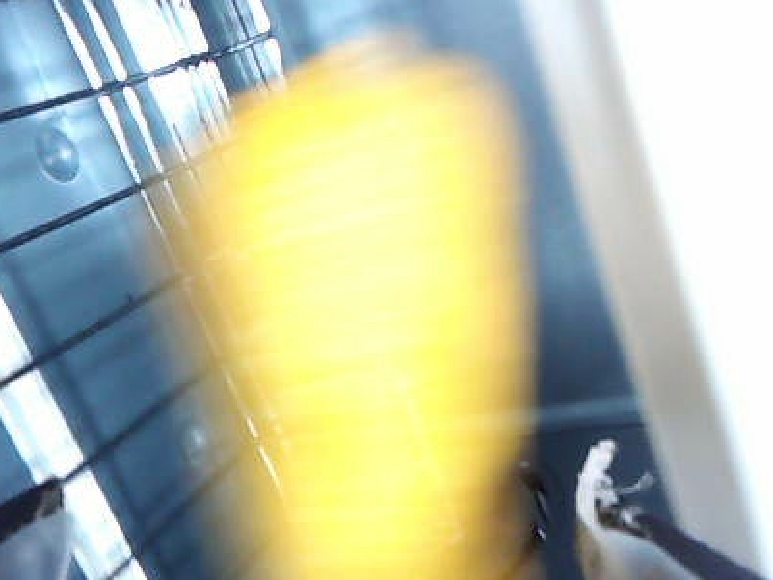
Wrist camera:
Question: distance camera the smeared corn seen at (x=373, y=434)
Answer: 242 mm

Question: On which side, left or right, of the fingers is the smeared corn seen at (x=373, y=434)?
Answer: Right

